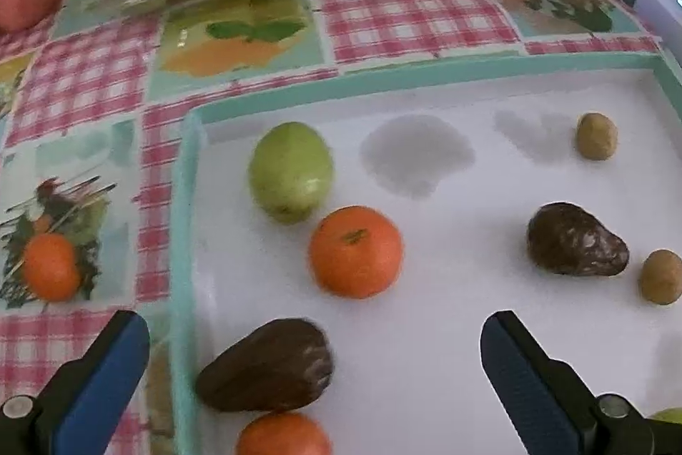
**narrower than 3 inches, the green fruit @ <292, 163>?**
yep

